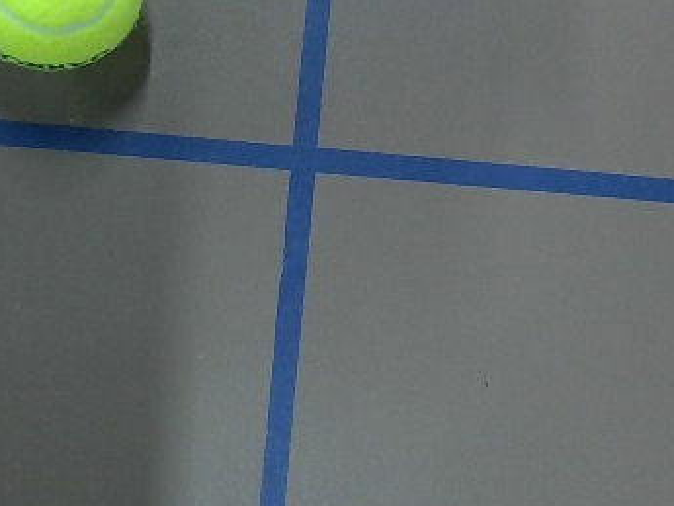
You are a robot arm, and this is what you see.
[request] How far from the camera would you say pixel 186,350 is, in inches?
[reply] 14.3 inches
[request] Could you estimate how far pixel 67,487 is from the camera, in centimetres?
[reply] 36.4 centimetres
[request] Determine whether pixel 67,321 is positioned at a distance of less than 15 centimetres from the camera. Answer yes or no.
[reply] no
